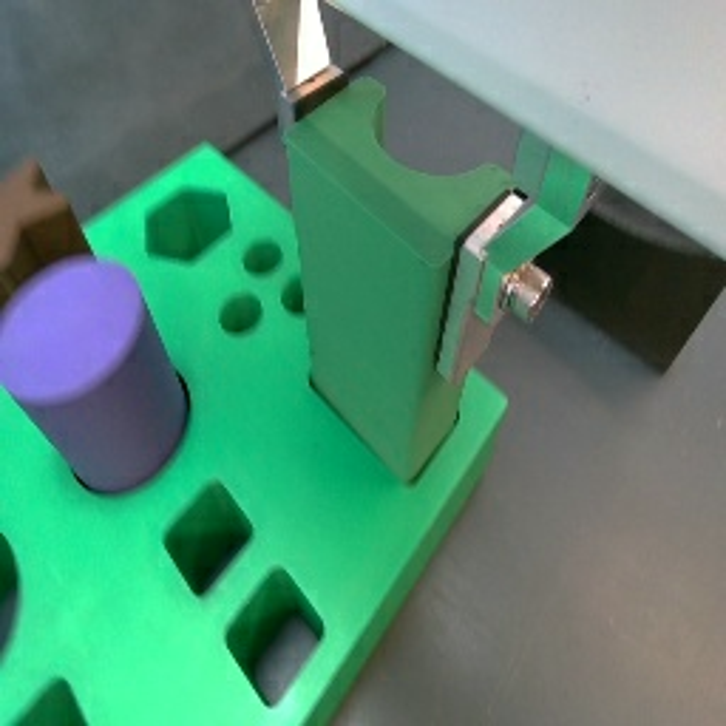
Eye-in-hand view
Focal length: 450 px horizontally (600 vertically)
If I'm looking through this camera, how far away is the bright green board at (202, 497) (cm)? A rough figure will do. 18 centimetres
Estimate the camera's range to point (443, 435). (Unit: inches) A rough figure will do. 7 inches
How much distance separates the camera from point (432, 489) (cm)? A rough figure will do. 18 centimetres
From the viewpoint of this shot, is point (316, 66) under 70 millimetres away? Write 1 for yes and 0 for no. 0
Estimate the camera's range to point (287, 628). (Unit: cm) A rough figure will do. 20 centimetres
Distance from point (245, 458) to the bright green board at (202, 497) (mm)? 21 millimetres
